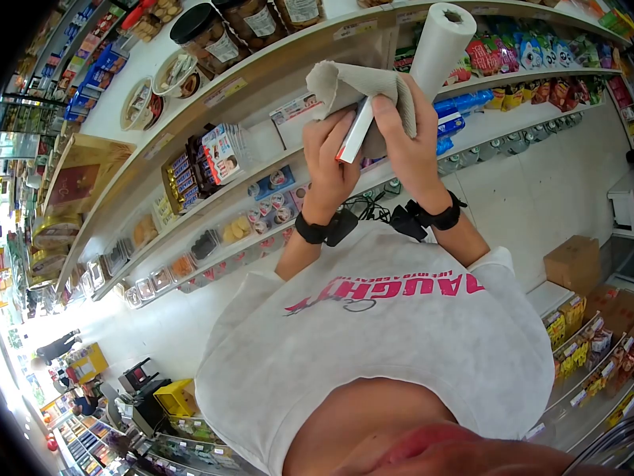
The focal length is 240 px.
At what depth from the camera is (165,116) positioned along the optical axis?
464 millimetres

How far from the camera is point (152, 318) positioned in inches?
81.61

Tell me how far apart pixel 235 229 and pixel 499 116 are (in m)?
1.51

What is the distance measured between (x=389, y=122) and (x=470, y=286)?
0.22 meters

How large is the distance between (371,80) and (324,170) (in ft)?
0.36

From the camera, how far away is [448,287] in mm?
274

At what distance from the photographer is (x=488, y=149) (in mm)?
1200

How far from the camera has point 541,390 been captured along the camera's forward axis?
11.8 cm

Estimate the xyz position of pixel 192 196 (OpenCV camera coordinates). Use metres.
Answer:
(-0.435, -0.144, 0.760)

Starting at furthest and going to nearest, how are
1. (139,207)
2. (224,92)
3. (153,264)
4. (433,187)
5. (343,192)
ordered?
1. (153,264)
2. (139,207)
3. (224,92)
4. (343,192)
5. (433,187)

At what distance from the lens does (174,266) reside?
1268 mm

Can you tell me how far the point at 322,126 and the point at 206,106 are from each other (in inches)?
15.23

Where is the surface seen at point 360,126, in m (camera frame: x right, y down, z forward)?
(0.038, -0.102, 0.203)

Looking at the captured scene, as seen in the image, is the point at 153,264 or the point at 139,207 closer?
the point at 139,207

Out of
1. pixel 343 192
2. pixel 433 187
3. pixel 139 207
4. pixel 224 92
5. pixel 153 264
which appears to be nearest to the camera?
pixel 433 187

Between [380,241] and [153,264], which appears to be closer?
[380,241]

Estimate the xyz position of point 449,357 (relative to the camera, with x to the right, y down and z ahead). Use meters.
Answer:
(0.122, 0.112, 0.183)

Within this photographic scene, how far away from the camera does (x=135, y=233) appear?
0.83 m

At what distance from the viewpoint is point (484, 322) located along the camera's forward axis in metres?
0.21

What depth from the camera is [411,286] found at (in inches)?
11.39

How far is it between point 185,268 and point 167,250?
0.27 m

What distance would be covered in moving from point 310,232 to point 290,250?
60mm
